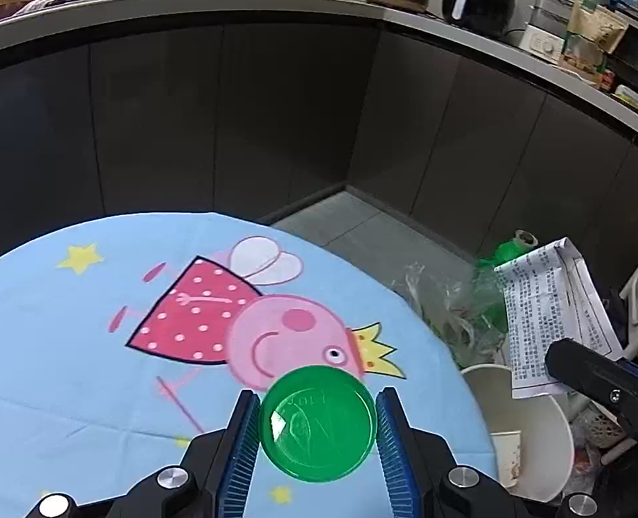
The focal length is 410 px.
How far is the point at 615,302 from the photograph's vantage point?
0.840 m

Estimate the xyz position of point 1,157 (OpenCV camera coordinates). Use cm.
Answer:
(-59.9, -21.5, 57.7)

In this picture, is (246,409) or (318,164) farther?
(318,164)

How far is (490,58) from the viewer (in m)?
1.105

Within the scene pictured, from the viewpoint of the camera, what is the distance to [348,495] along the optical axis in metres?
0.239

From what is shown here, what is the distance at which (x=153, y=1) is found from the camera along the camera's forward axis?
0.662m

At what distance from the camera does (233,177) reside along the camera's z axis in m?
1.158

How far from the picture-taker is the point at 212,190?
3.667ft

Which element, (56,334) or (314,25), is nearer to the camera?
(56,334)

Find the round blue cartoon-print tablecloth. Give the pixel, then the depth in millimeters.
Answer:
(20, 364), 267 millimeters

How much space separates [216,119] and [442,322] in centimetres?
82.6

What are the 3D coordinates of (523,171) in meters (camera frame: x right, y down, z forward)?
(0.667, -0.301, 1.187)

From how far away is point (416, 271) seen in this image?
0.981 metres

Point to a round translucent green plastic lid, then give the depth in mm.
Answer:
[318, 423], 112 mm

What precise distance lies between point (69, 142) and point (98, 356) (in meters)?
0.613

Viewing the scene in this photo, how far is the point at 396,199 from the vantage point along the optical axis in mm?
1579

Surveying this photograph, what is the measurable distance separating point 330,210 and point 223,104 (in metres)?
0.716

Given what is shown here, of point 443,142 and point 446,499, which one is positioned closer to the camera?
point 446,499

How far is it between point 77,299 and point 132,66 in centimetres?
61.4
